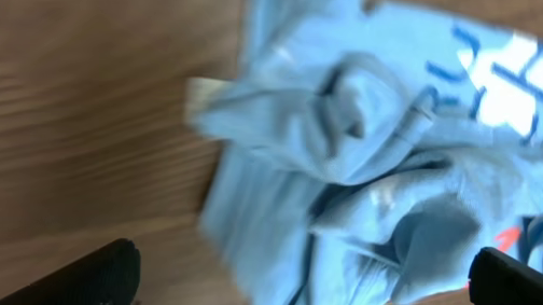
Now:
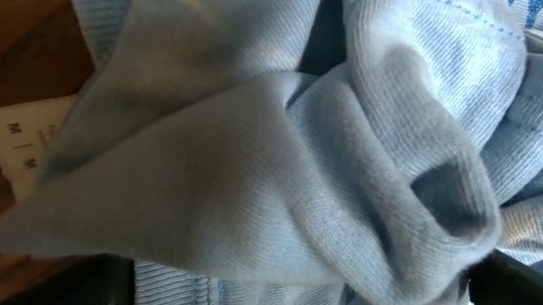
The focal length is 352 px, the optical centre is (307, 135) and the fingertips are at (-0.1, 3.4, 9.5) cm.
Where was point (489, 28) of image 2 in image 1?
[393, 96]
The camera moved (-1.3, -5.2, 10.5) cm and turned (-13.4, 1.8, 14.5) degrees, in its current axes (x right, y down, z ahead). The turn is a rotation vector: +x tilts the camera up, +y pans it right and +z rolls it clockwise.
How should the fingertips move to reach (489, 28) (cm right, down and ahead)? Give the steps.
Match in image 1: (393, 96)
Lens distortion: small
Corrected for the turn = (393, 96) rotated by (13.4, -1.8, -14.5) degrees = (362, -10)
Parallax in x = 362 − 489 = -127 px
Pixels from centre = 362 − 307 = 55 px
Depth = (focal length × move right − pixels from centre × move ahead) ÷ parallax = (352 × (-1.3) − 55 × 10.5) ÷ (-127) = (-457.6 − 577.5) ÷ (-127) = -1035.1 ÷ (-127) = 8.2 cm
Right of the camera = (x − centre x) × depth ÷ focal length = (489 − 307) × 8.2 ÷ 352 = 4.2 cm
Down from the camera = (y − centre y) × depth ÷ focal length = (28 − 135) × 8.2 ÷ 352 = -2.5 cm
From the fingertips = (right, down, depth) − fingertips = (4.2, -2.5, 8.2) − (-0.1, 3.4, 9.5) = (4.3, -5.9, -1.3) cm
Between the fingers? no
